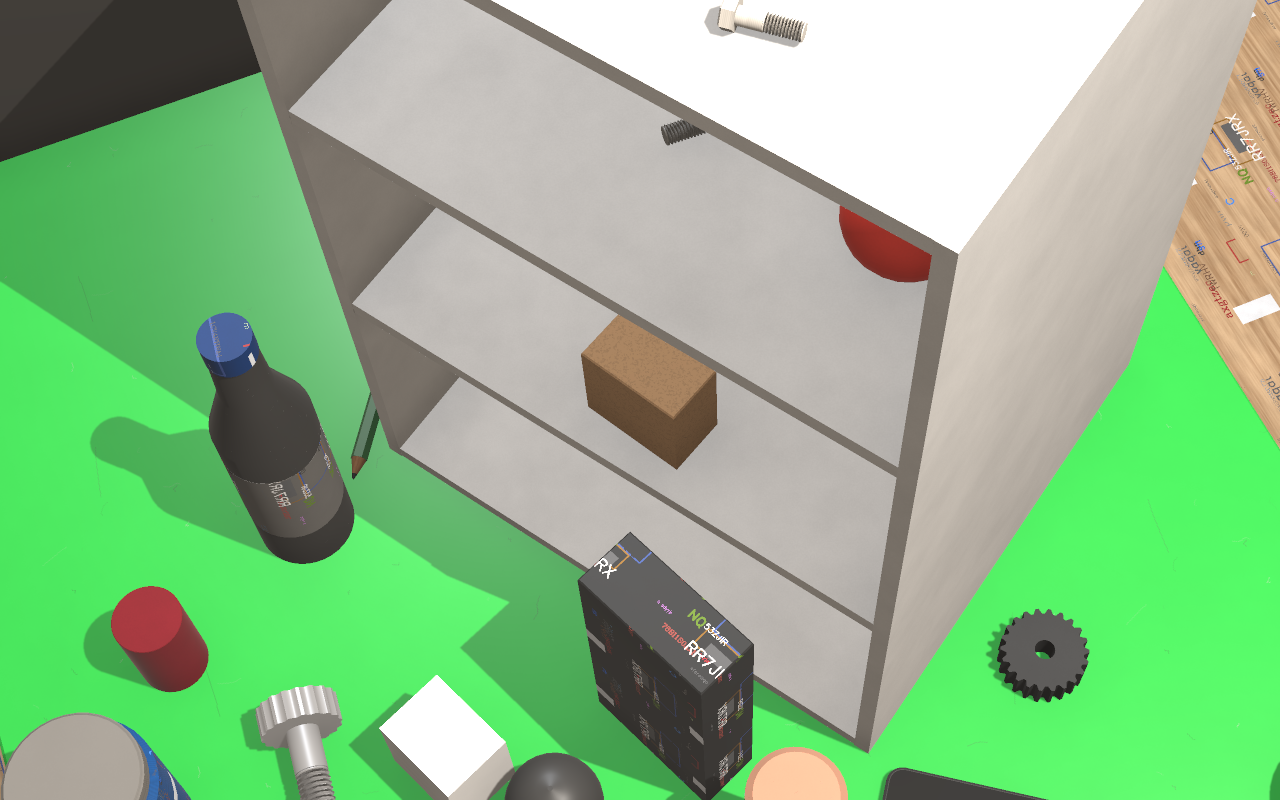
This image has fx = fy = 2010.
Input: Which one is closer to the lens, the bolt seen at (759, 21) or the box seen at (650, 390), in this image? Return JSON.
Output: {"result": "bolt"}
Input: Which one is closer to the lens, the surface at (71, 736) or the surface at (1033, 44), in this image? Return JSON.
Output: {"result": "surface at (1033, 44)"}
Input: Which one is closer to the lens, the surface at (389, 729) or the surface at (719, 118), in this image? Return JSON.
Output: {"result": "surface at (719, 118)"}
